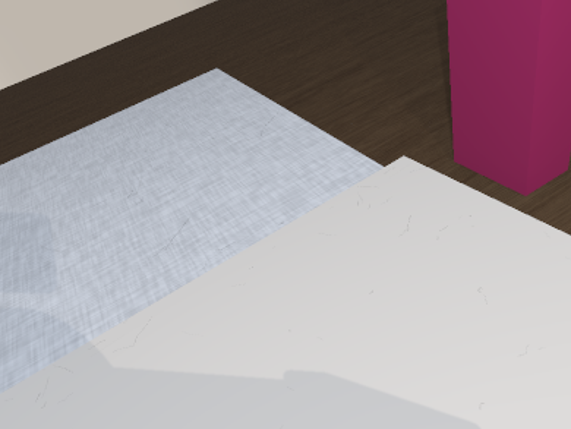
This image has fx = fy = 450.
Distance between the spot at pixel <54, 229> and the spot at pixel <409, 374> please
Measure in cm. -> 24.6
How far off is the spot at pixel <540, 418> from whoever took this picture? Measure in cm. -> 12.0
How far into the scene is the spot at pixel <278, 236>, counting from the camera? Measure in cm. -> 22.4
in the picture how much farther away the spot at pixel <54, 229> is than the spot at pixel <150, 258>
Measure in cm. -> 5.6
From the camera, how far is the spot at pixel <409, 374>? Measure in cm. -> 14.4
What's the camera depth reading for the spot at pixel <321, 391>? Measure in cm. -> 14.8
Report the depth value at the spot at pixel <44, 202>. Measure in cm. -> 33.3
